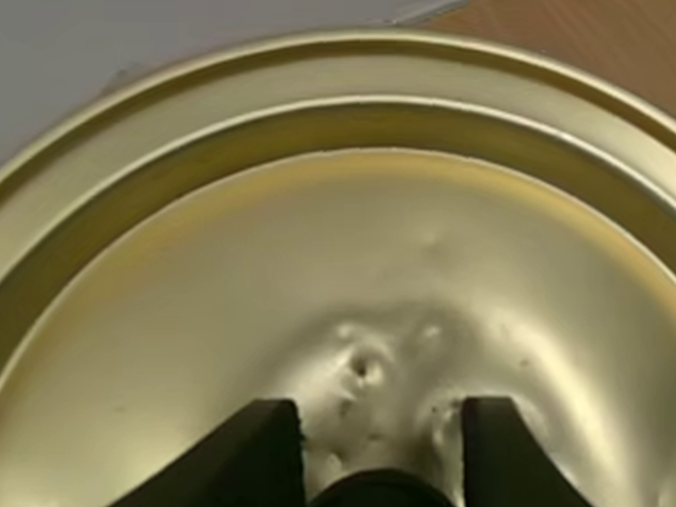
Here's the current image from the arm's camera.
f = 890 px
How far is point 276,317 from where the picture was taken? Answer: 0.170 m
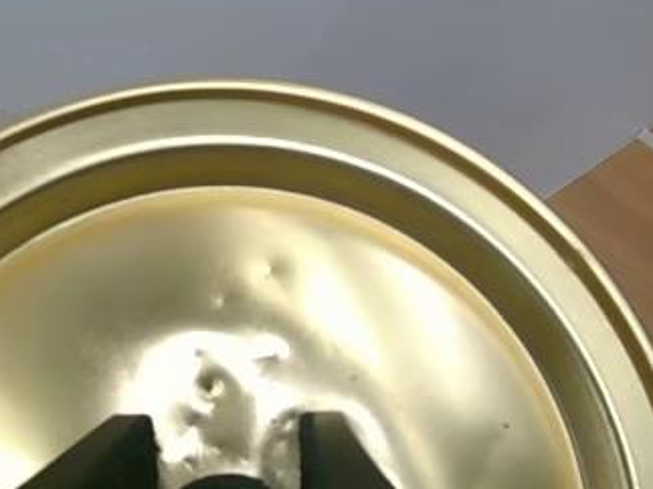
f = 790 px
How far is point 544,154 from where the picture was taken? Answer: 0.580 m
